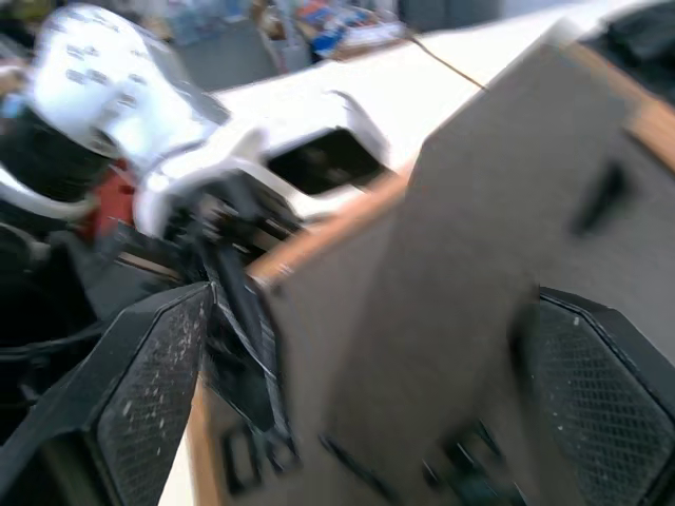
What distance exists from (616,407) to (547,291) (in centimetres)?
3.0

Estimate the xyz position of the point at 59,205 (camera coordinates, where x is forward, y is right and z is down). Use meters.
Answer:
(0.257, -0.170, -0.030)

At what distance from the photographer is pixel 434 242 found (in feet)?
0.327

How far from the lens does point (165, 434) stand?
0.072 metres

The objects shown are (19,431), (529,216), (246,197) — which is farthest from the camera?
(246,197)

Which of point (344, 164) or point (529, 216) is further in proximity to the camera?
point (344, 164)

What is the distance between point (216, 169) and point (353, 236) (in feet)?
0.239

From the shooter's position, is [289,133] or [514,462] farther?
[289,133]

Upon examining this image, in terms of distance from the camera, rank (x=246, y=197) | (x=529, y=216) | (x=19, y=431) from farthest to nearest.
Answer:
(x=246, y=197)
(x=529, y=216)
(x=19, y=431)

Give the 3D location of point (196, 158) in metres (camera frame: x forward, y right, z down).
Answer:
(0.166, -0.054, -0.037)

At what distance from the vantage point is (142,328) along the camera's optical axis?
0.071 metres

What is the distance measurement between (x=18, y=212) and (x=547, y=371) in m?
0.296

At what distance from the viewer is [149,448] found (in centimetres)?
6.8

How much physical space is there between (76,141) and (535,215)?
22.9 cm

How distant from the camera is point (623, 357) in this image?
6.5 cm

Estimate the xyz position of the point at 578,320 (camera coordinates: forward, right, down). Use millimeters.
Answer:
(77, 46, 13)

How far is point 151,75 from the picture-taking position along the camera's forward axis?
0.650 feet

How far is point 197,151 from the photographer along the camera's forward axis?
17.0cm

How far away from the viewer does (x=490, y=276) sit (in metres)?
0.094

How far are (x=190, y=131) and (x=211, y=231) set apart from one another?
0.058 meters

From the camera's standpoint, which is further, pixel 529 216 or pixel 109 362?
pixel 529 216

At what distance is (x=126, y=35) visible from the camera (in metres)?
0.202
